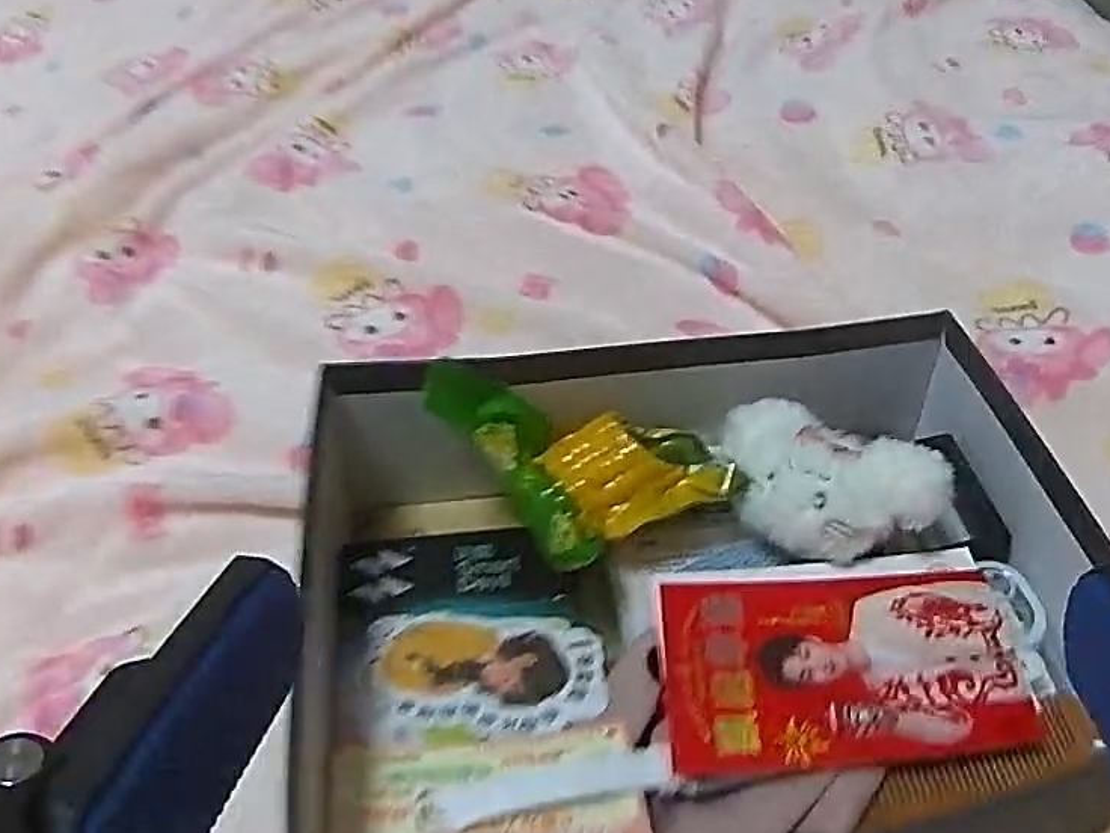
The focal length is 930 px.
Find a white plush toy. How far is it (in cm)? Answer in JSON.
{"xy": [840, 477], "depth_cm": 39.1}
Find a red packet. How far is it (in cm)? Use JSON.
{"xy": [848, 670], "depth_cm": 33.3}
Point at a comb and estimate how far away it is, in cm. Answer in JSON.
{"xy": [968, 776], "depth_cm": 30.3}
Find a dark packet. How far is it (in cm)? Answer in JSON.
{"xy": [427, 574], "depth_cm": 38.4}
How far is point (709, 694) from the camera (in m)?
0.325
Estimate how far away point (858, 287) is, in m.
0.575
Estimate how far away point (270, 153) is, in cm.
67.9
